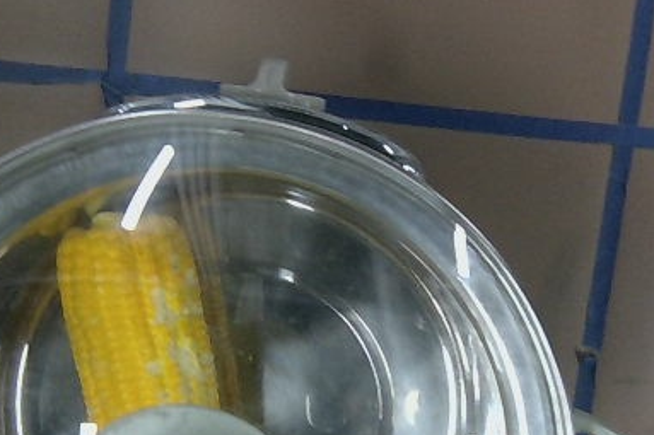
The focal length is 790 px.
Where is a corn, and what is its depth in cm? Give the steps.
Location: (127, 282)
Opposite edges: (68, 327), (202, 302)
Span in pixels = sqrt((202 - 68)**2 + (327 - 302)**2) = 136 px
Actual span ~ 4.9 cm
Depth = focal length * actual span / span in pixels = 790 * 4.9 / 136 = 28.5 cm
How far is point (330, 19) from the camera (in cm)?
36.4
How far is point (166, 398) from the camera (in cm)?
29.2
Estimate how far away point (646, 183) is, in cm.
37.8
